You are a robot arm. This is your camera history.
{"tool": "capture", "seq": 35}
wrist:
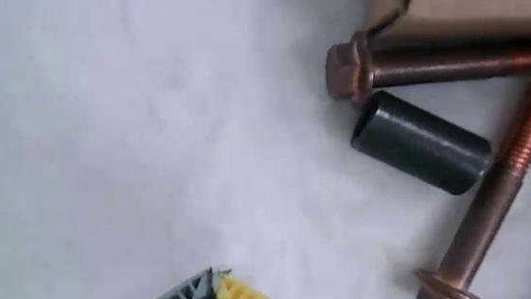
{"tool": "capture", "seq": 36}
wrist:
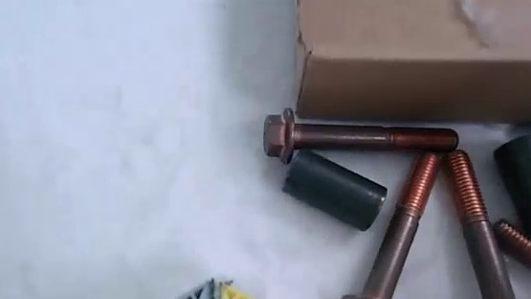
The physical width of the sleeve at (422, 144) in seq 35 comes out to 0.7in.
